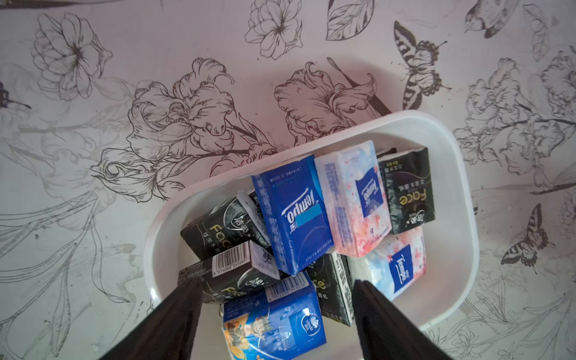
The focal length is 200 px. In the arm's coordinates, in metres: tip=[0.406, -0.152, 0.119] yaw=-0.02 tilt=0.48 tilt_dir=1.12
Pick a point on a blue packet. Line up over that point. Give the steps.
Blue packet: pixel (289, 191)
Going straight down, the gripper lands at: (262, 245)
Error right in the image ~ 0.017 m
Error up in the image ~ 0.038 m
Image right, in the arm's axes = (cos(yaw), sin(yaw)) = (cos(-0.02), sin(-0.02)) = (1.000, -0.020)
Image up, in the arm's axes = (-sin(yaw), cos(yaw)) = (0.020, 1.000)
Move = error right * image right + error up * image up = 0.017 * (1.000, -0.020) + 0.038 * (0.020, 1.000) = (0.018, 0.038) m
Target = tip + move = (0.406, -0.152) + (0.018, 0.038) = (0.424, -0.114) m
Length of the move = sqrt(0.018**2 + 0.038**2) = 0.042 m
Lined up before the move (within 0.02 m)? 0.042 >= 0.02, so no
